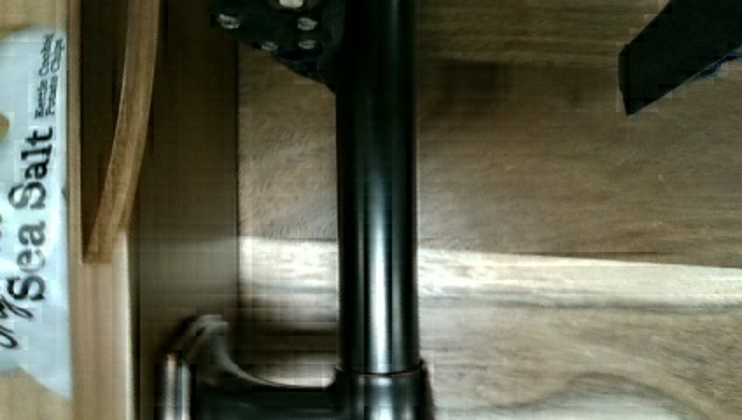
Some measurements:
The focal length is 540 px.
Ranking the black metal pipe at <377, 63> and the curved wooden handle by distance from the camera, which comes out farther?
black metal pipe
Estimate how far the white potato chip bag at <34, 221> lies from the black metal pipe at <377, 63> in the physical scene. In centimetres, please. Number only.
8.9
